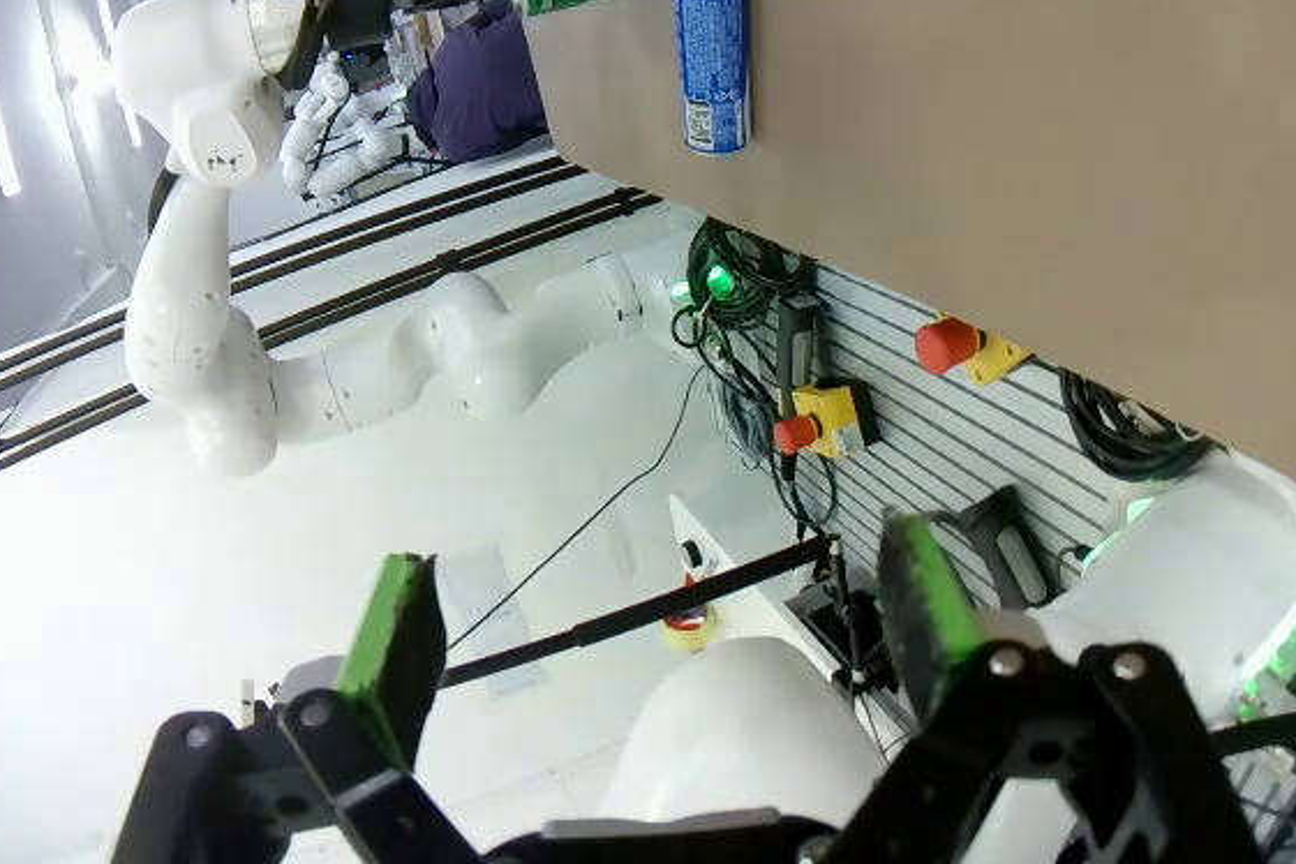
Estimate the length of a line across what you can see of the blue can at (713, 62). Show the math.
Actual size ~ 4.9 cm
Endpoints: (681, 64), (747, 60)
Apparent size = sqrt((747 - 681)**2 + (64 - 60)**2) = 66 px
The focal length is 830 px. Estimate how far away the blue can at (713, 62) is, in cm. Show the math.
Depth = focal length * actual size / apparent size = 830 * 4.9 / 66 = 61.6 cm
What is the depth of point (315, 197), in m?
2.917
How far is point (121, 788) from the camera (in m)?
1.427
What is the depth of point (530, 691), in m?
1.721
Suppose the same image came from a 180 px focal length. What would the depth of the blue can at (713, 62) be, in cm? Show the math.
Depth = focal length * actual size / apparent size = 180 * 4.9 / 66 = 13.4 cm
